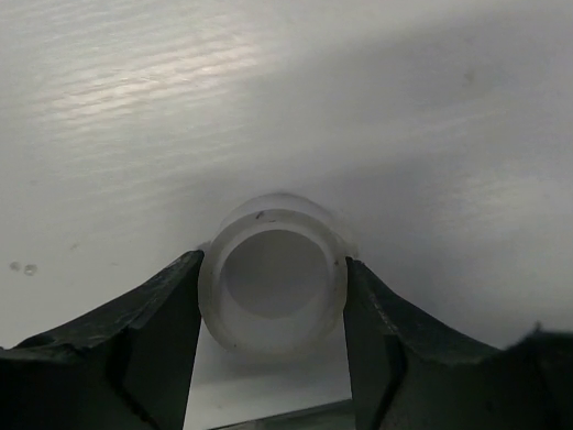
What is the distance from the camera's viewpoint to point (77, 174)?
14.2 centimetres

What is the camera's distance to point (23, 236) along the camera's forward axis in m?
0.147

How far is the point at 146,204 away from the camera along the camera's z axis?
0.145 metres

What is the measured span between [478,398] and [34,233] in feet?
0.483

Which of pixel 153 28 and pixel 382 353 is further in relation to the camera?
pixel 153 28

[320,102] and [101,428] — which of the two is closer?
[101,428]

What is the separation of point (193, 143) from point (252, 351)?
0.235 ft

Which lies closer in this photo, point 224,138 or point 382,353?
point 382,353

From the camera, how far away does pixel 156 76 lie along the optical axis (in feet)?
0.438

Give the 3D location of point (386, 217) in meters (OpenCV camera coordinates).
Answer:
(0.034, 0.001, 0.147)

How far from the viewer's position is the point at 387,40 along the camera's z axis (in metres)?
0.131

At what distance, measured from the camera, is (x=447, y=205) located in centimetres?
14.6

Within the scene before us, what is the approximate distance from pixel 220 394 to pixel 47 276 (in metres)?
0.077

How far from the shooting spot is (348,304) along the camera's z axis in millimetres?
137

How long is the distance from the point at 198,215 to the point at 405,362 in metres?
0.093

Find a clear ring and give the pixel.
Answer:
(270, 286)

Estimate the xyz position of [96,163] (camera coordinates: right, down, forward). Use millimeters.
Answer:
(-62, -17, 141)

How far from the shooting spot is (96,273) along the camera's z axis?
0.151 m
